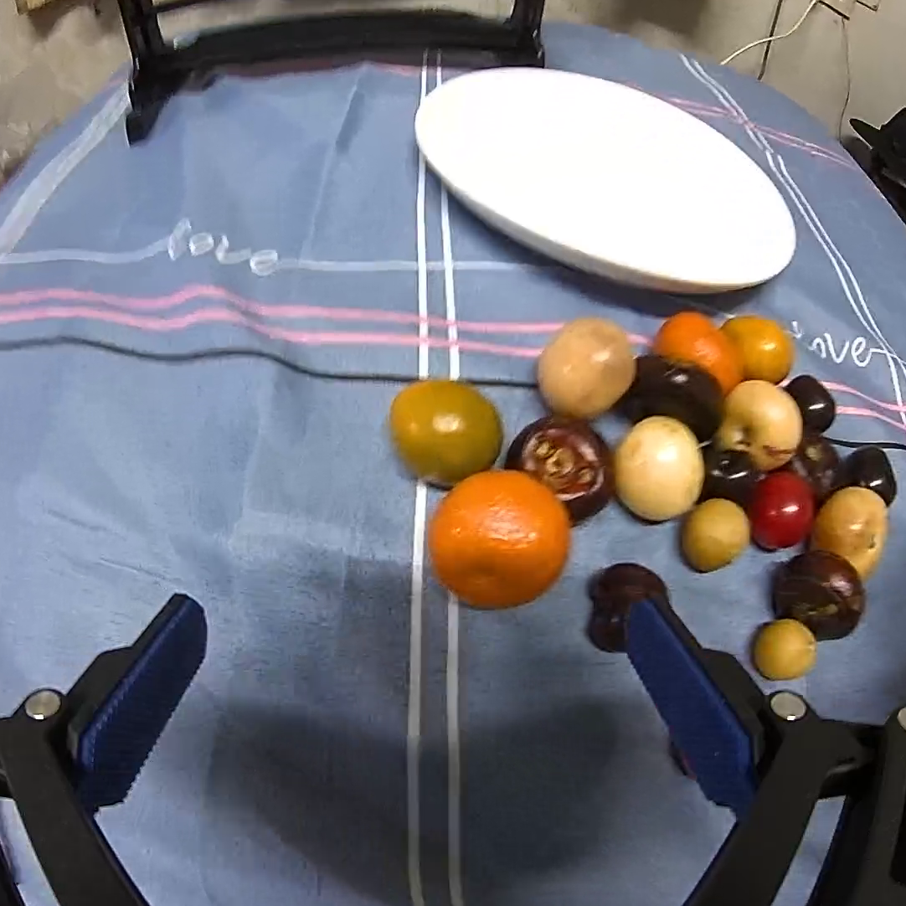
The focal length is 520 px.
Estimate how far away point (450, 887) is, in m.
0.123
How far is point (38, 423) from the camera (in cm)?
20.0
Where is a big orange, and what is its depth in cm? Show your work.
Location: (500, 536)
Edges: (429, 539), (569, 539)
Size in the image = 569 - 429 = 140 px
Physical size: about 4.4 cm
Depth = focal length * physical size / size in the image = 520 * 4.4 / 140 = 16.3 cm
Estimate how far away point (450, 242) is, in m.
0.258
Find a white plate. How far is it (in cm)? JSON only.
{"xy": [603, 177], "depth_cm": 29.2}
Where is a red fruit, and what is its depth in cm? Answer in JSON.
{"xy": [784, 497], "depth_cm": 17.2}
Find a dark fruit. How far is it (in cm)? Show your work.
Location: (561, 452)
Edges: (524, 427), (611, 498)
Size in the image = sqrt((611 - 524)^2 + (498 - 427)^2) = 112 px
Physical size: about 4.2 cm
Depth = focal length * physical size / size in the image = 520 * 4.2 / 112 = 19.5 cm
